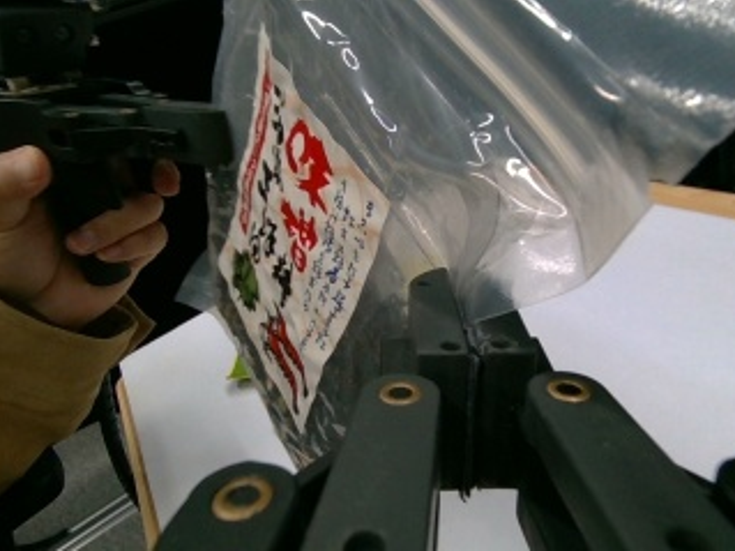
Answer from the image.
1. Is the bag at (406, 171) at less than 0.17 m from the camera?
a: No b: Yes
b
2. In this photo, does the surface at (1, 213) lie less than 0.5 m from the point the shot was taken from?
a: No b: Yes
b
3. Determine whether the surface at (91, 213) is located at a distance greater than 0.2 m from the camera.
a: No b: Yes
b
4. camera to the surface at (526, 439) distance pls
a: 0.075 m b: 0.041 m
a
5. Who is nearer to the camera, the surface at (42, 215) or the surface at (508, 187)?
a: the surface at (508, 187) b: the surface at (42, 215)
a
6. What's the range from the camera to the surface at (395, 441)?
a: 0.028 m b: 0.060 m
b
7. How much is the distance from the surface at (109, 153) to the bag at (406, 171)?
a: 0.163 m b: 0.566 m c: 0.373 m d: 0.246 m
a
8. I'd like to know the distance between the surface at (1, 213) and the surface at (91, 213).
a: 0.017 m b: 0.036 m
b
